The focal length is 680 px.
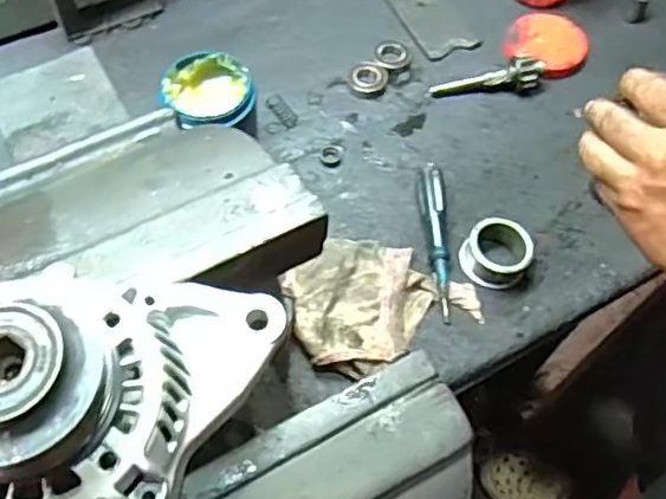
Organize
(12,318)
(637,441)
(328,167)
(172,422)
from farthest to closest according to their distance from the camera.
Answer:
(637,441) > (328,167) > (172,422) > (12,318)

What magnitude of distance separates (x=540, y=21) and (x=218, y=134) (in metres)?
0.503

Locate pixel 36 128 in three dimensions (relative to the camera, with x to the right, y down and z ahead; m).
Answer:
(-0.241, -0.098, 0.536)

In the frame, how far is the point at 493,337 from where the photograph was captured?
0.635 m

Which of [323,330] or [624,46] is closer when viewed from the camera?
[323,330]

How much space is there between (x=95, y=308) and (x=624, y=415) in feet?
3.792

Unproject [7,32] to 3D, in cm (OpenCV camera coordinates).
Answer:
(-37.2, -24.8, 75.5)

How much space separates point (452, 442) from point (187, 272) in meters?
0.157

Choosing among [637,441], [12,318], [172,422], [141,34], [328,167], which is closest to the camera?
[12,318]

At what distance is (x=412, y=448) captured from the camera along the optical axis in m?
0.322

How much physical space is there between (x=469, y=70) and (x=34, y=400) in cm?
65.1

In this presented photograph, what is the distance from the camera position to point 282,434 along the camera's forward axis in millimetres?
316

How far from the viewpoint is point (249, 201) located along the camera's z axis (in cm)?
38.1

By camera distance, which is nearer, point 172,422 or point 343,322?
point 172,422

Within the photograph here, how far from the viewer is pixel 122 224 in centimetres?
37.6

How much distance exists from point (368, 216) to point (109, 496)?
473 mm

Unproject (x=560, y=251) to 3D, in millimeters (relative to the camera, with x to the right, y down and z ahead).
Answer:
(224, 2, 690)

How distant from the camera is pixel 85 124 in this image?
53.9cm

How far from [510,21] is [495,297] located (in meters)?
0.344

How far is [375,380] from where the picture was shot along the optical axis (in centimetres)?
33.3

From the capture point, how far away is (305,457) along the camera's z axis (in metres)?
0.314

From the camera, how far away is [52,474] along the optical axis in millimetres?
252

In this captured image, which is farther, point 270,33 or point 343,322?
point 270,33
